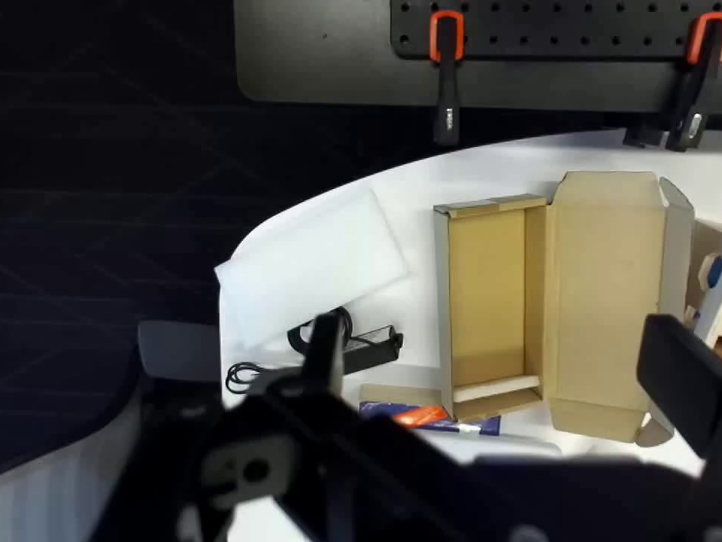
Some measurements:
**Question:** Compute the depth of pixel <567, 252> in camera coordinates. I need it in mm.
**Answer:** 621 millimeters.

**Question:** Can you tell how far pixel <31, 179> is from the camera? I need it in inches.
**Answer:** 60.7 inches.

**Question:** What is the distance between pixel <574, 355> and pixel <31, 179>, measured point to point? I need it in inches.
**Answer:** 58.9 inches.

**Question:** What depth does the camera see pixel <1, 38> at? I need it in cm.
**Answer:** 144.1 centimeters.

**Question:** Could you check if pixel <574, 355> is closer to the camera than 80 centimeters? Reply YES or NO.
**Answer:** YES.

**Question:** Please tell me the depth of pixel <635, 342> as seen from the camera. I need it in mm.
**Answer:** 619 millimeters.

